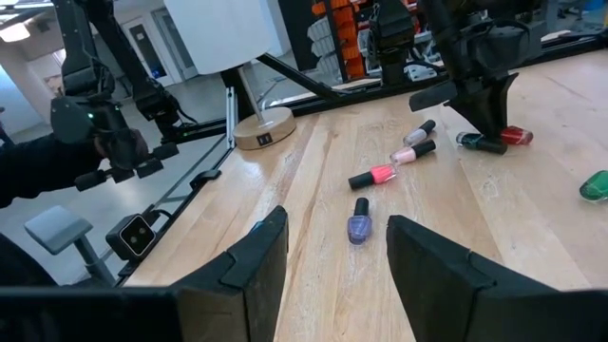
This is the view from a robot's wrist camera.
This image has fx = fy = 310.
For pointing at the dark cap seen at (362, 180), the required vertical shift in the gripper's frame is down.
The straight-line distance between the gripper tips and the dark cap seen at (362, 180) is 298 mm.
